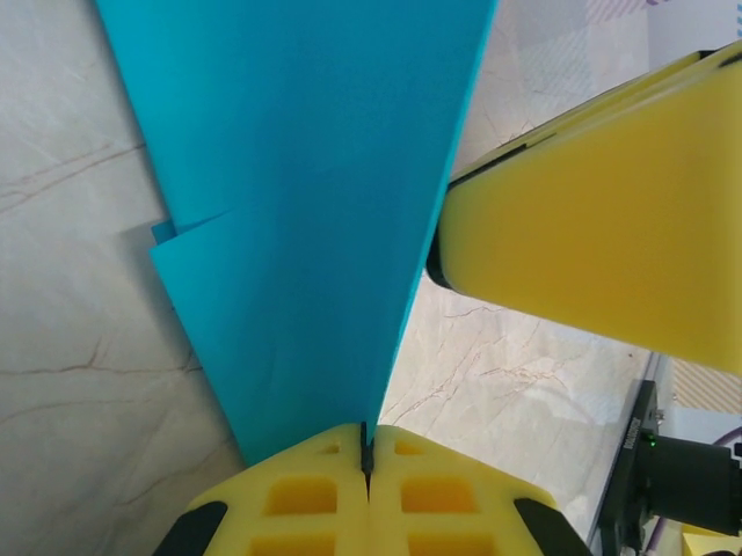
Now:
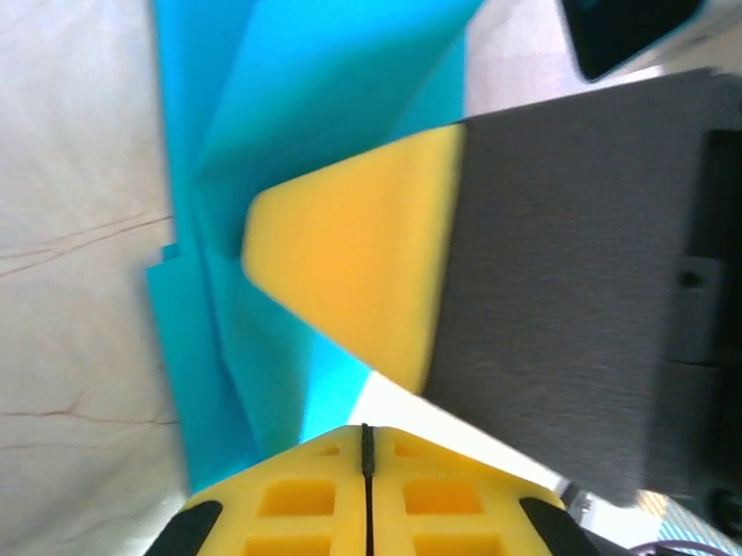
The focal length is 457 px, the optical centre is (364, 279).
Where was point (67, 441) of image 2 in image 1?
[97, 397]
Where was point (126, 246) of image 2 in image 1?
[101, 181]
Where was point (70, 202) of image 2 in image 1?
[25, 138]
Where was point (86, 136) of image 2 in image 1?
[21, 64]
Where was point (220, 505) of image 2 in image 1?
on the gripper
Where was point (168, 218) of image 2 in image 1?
[137, 148]
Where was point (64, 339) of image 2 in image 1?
[62, 288]
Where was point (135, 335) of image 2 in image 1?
[137, 277]
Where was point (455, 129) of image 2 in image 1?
moved
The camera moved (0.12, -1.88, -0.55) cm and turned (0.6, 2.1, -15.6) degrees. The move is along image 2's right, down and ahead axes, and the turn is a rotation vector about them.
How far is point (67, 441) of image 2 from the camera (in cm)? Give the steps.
Same point in image 1: (97, 397)
Lens distortion: small
Corrected for the turn = (97, 397) rotated by (-0.6, -2.1, 15.6) degrees = (50, 324)
Disparity in y = 324 − 441 = -117 px
Pixels from centre = 324 − 279 = 45 px
Depth = (focal length × move down − pixels from centre × move ahead) / disparity = (457 × (-1.88) − 45 × (-0.55)) / (-117) = (-859.16 − (-24.75)) / (-117) = -834.41 / (-117) = 7.1 cm
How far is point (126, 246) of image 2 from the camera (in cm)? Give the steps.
Same point in image 1: (101, 181)
Lens distortion: small
Corrected for the turn = (101, 181) rotated by (-0.6, -2.1, 15.6) degrees = (116, 113)
Disparity in y = 113 − 246 = -133 px
Pixels from centre = 113 − 279 = -166 px
Depth = (focal length × move down − pixels from centre × move ahead) / disparity = (457 × (-1.88) − (-166) × (-0.55)) / (-133) = (-859.16 − 91.3) / (-133) = -950.46 / (-133) = 7.1 cm
